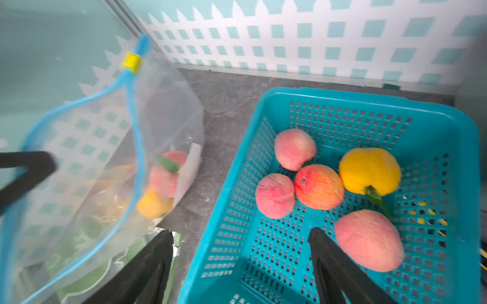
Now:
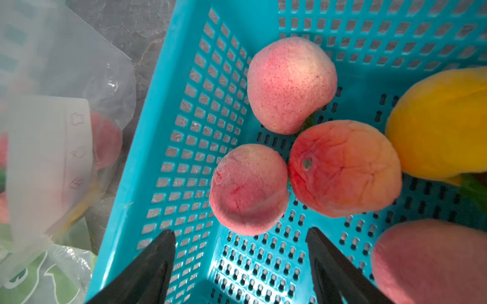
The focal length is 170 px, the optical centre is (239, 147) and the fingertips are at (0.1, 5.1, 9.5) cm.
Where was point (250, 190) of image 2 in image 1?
[279, 189]
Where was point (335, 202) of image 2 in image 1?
[316, 198]
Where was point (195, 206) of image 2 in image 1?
[247, 202]
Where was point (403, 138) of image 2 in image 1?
[343, 174]
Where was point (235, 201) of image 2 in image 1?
[272, 193]
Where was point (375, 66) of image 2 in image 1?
[334, 142]
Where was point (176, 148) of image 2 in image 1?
[245, 170]
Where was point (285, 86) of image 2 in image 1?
[293, 148]
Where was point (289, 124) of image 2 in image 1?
[294, 164]
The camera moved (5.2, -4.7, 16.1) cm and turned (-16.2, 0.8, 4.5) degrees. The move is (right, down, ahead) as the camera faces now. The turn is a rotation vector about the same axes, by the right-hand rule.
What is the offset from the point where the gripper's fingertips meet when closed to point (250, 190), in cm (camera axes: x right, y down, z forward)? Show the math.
Match in image 1: (279, 189)
Lens distortion: small
Corrected for the turn = (279, 189) rotated by (16.2, -0.8, -4.5) degrees = (277, 137)
Shift in y = 137 - 190 = -53 px
Pixels from centre = 137 - 147 = -10 px
Depth = (focal length × move down - pixels from centre × move ahead) / shift = (170 × (-4.7) - (-10) × 16.1) / (-53) = (-799 - (-161)) / (-53) = -638 / (-53) = 12.0 cm
Right of the camera ≈ 0.8 cm
Down from the camera ≈ 2.8 cm
Offset = (right, down, depth) - fingertips = (0.8, 2.8, 12.0) - (0.1, 5.1, 9.5) = (0.7, -2.3, 2.5) cm
If I closed now, would that point be between the fingertips? no
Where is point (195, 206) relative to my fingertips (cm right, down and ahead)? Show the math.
Match in image 1: (247, 202)
Lens distortion: small
Corrected for the turn = (247, 202) rotated by (16.2, -0.8, -4.5) degrees = (247, 152)
Shift in y = 152 - 206 = -54 px
Pixels from centre = 152 - 147 = 5 px
Depth = (focal length × move down - pixels from centre × move ahead) / shift = (170 × (-4.7) - 5 × 16.1) / (-54) = (-799 - 80.5) / (-54) = -879.5 / (-54) = 16.3 cm
Right of the camera ≈ -4.2 cm
Down from the camera ≈ 5.3 cm
Offset = (right, down, depth) - fingertips = (-4.2, 5.3, 16.3) - (0.1, 5.1, 9.5) = (-4.3, 0.2, 6.8) cm
If I closed now, would that point be between the fingertips? no
